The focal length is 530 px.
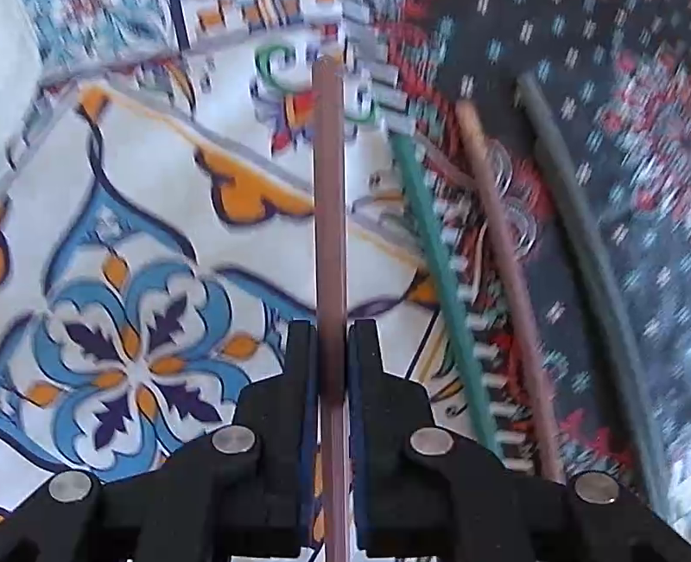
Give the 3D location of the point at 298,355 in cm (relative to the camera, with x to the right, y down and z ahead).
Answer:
(-0.9, 1.5, 10.7)

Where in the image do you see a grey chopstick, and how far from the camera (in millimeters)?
[584, 242], 179 millimeters

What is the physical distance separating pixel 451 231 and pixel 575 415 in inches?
3.09

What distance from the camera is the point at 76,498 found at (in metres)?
0.067

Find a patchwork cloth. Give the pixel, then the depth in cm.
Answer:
(128, 328), 14.7 cm

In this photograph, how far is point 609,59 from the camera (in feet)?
0.674

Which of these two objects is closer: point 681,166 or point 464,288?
point 464,288

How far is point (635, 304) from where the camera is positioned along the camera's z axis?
0.594 feet

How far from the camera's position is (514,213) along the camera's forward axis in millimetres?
179

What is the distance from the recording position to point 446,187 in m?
0.176

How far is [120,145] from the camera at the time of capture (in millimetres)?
157

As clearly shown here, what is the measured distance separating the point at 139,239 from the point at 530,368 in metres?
0.130

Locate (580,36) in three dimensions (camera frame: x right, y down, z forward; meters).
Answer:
(0.108, -0.107, 0.205)

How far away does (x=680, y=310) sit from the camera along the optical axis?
185 millimetres

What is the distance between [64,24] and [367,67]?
117mm

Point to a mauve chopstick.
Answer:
(329,200)

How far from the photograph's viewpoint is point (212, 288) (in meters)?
0.154

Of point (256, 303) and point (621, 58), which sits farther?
point (621, 58)

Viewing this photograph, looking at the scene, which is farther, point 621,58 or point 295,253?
point 621,58

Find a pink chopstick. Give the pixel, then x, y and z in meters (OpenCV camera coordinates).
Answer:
(507, 270), at (0.054, -0.003, 0.171)

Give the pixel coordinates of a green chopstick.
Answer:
(439, 252)

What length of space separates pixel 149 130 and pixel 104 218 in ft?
0.107
